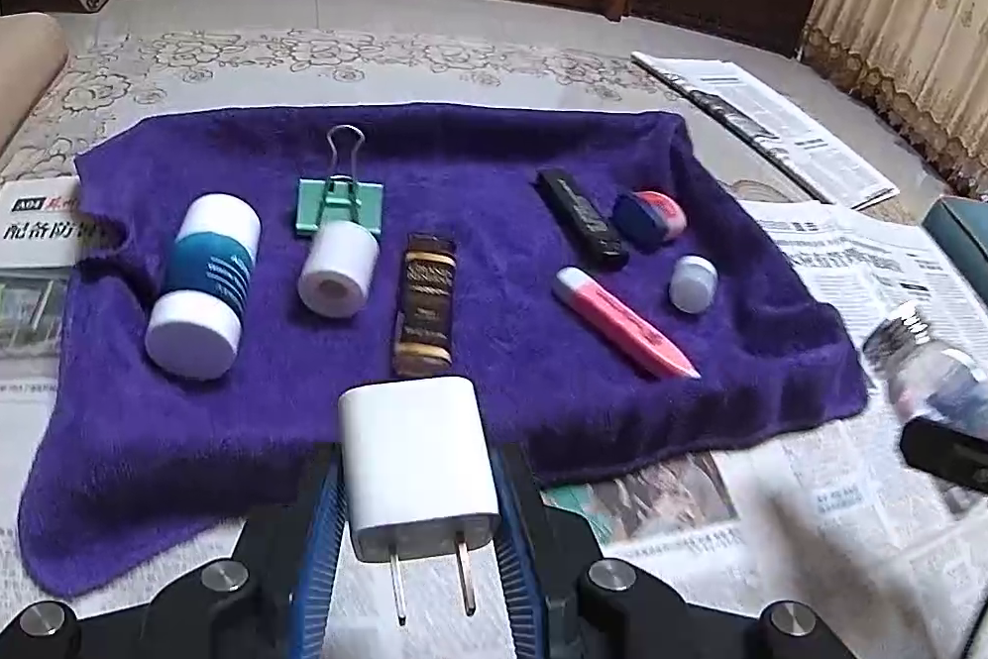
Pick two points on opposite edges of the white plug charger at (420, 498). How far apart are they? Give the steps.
True size ≈ 2.5 cm
Edges: (348, 508), (494, 489)
Apparent size = √((494 - 348)² + (508 - 489)²) = 147 px
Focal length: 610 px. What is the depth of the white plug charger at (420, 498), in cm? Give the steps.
Depth = focal length · true size / apparent size = 610 · 2.5 / 147 = 10.4 cm
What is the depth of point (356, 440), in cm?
10.6
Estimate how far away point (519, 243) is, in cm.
30.9
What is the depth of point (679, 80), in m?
0.53
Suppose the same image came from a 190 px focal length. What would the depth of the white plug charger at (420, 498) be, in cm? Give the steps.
Depth = focal length · true size / apparent size = 190 · 2.5 / 147 = 3.2 cm
